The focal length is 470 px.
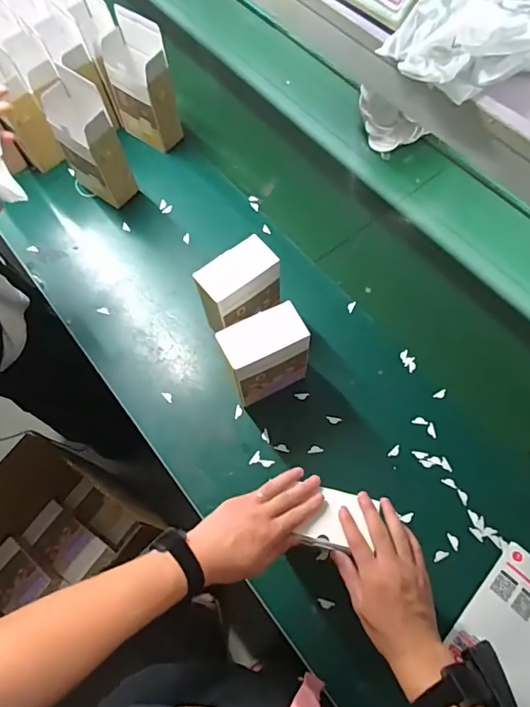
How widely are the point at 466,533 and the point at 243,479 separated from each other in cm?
34.3

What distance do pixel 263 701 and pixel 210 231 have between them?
764mm

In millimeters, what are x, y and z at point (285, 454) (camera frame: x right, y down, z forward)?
(33, 164, 758)

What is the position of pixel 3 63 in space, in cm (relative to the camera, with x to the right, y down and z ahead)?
(-50.7, -56.0, 90.5)

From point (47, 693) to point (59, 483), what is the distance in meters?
0.956

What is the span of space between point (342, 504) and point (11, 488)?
2.853 feet

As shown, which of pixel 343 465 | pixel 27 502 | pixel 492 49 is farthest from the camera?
pixel 27 502

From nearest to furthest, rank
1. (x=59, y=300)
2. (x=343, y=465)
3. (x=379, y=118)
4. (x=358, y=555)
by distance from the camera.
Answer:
(x=358, y=555) < (x=343, y=465) < (x=59, y=300) < (x=379, y=118)

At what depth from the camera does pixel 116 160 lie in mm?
887

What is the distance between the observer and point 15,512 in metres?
1.151

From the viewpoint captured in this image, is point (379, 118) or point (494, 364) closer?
point (494, 364)

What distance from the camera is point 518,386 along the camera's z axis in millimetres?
777

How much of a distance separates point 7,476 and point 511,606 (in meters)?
1.001

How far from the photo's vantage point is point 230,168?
1013 mm

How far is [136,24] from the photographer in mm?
862

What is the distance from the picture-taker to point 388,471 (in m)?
0.738

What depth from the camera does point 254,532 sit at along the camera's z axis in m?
0.522

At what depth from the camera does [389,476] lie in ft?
2.410

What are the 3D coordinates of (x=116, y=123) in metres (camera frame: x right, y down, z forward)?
(-0.321, -0.499, 1.015)

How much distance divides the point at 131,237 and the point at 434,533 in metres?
0.768

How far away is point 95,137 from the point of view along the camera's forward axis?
81.7 centimetres

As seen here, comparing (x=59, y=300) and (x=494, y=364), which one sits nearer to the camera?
(x=494, y=364)
